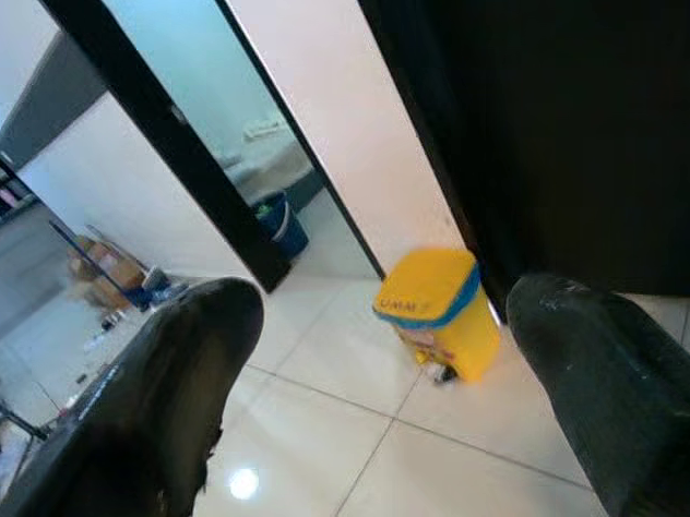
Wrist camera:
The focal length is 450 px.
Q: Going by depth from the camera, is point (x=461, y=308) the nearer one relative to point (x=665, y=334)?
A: No
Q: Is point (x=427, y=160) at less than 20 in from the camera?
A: No
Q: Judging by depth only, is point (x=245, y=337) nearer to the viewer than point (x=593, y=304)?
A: No
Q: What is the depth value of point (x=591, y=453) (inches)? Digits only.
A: 2.9
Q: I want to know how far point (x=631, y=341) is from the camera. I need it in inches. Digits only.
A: 2.6
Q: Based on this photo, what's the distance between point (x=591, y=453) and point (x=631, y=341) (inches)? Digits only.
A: 0.9
